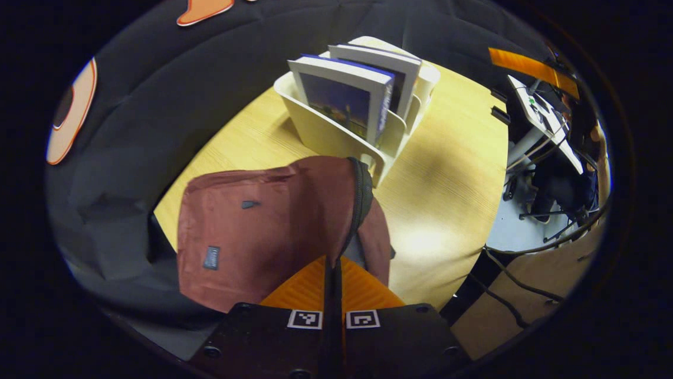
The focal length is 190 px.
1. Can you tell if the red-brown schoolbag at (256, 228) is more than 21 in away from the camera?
nope
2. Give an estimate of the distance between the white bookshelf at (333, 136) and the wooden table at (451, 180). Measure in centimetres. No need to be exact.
roughly 29 cm
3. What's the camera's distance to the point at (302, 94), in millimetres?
The camera is 295 mm from the point at (302, 94).
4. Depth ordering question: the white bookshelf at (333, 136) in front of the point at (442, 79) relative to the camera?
yep
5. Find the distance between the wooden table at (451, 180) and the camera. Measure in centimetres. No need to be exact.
Roughly 38 cm from the viewpoint.
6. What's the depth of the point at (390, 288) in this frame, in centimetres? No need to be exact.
Somewhere near 31 cm.
